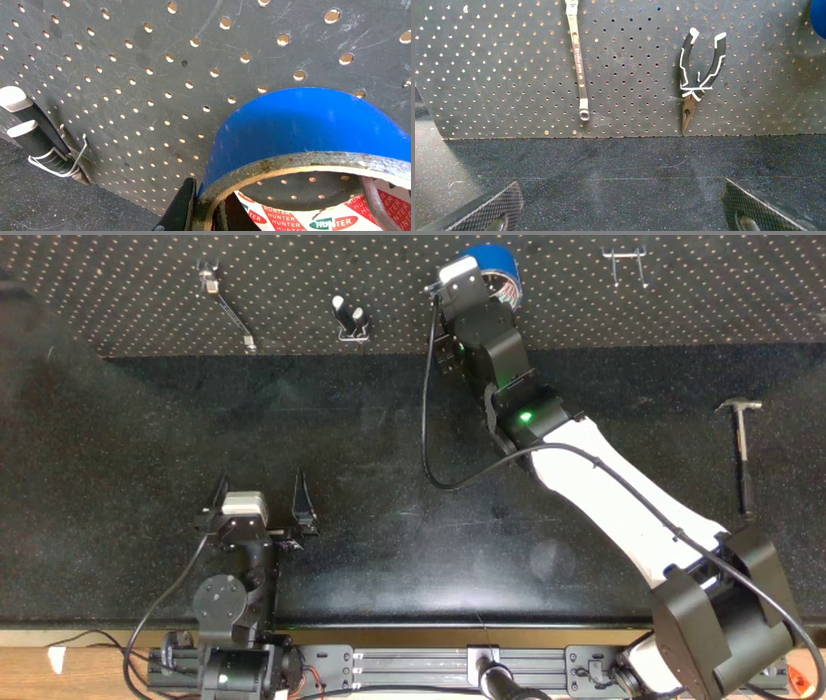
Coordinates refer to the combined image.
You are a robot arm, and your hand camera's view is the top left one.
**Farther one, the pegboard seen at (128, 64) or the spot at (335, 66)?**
the pegboard seen at (128, 64)

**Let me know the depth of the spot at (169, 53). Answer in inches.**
4.6 in

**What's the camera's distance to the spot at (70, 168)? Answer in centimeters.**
20.0 cm

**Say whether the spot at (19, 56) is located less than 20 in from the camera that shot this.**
yes

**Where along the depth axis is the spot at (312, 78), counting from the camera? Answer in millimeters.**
98 mm

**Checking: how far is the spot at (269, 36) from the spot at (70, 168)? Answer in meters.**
0.208 m

